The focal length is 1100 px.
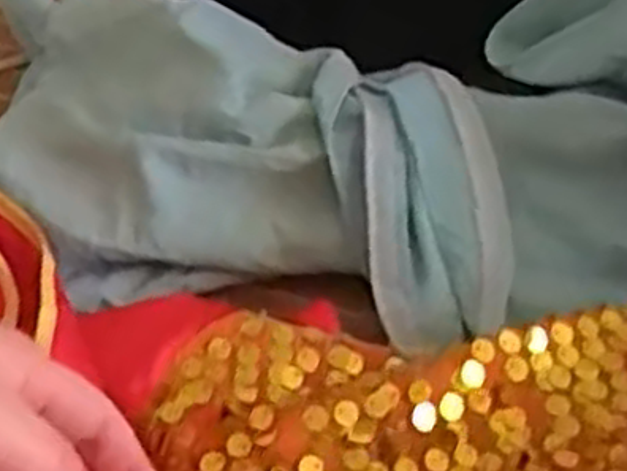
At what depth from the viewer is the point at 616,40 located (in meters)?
0.48

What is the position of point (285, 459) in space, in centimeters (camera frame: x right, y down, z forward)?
(-1.0, 7.5, 37.8)

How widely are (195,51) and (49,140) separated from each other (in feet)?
0.28

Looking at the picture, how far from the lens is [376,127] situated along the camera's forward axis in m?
0.48

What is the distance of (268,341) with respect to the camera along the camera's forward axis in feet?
1.35

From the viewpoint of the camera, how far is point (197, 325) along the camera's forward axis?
418mm

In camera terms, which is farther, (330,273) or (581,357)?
(330,273)

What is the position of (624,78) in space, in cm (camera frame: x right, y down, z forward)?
(13.5, -6.8, 48.1)

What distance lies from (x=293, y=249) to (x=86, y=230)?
0.09 meters

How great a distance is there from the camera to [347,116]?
0.49 m

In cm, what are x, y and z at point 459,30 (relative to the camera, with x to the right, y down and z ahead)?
(10.0, -13.9, 74.9)

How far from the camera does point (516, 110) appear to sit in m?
0.50

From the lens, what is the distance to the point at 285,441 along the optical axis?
0.38 metres

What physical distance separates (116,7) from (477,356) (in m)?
0.28

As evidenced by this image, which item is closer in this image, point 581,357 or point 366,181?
point 581,357

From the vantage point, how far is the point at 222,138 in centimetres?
48.9

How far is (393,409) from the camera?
38.3cm

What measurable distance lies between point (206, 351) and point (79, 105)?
0.17 metres

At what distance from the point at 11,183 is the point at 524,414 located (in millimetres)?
259

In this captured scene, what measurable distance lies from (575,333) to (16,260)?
0.750 feet
